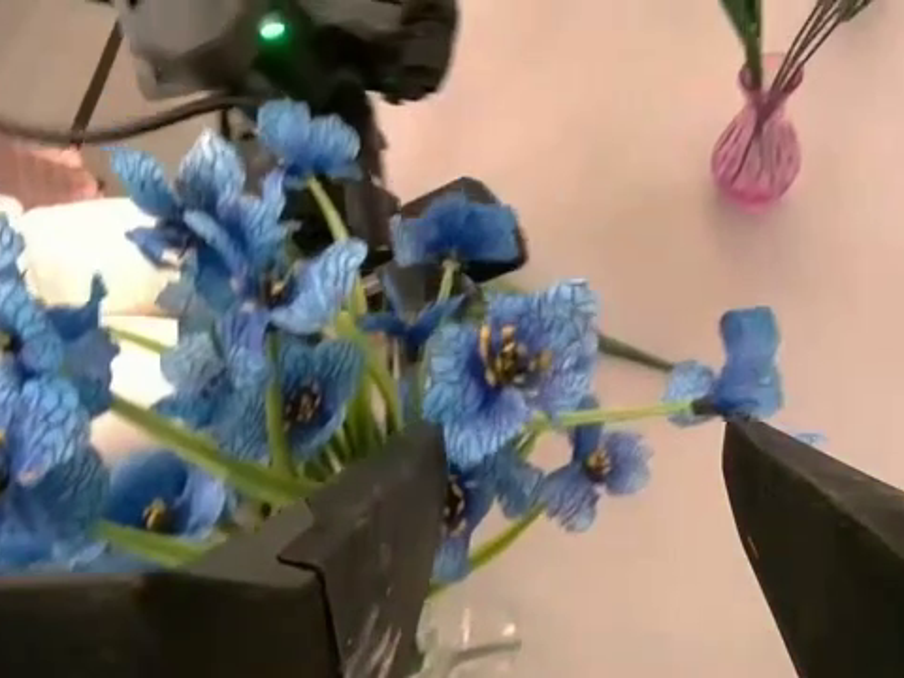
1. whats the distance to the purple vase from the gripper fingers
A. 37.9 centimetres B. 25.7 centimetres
A
